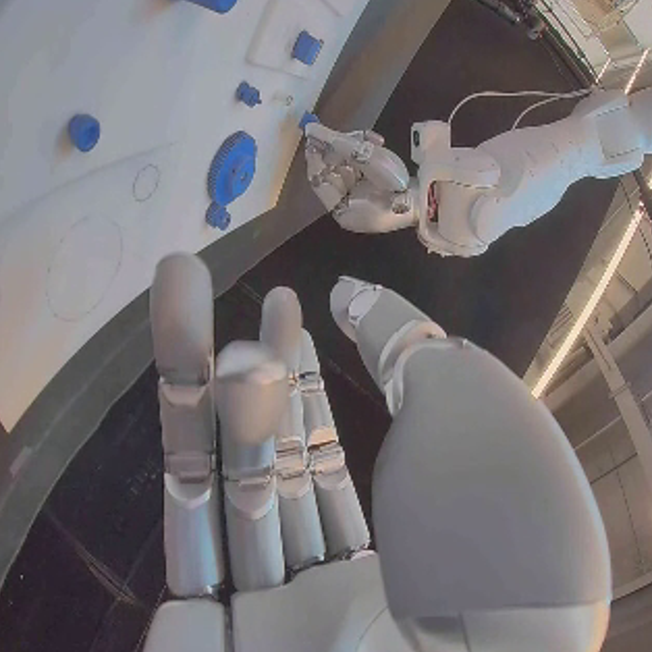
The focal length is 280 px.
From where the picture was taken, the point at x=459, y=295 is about 90.8 cm away.
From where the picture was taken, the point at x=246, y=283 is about 97.8 cm away.
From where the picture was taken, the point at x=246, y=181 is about 28.0 cm away.
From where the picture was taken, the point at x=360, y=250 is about 94.6 cm away.
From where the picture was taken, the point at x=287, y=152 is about 37.8 cm away.
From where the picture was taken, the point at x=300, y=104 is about 32.1 cm away.
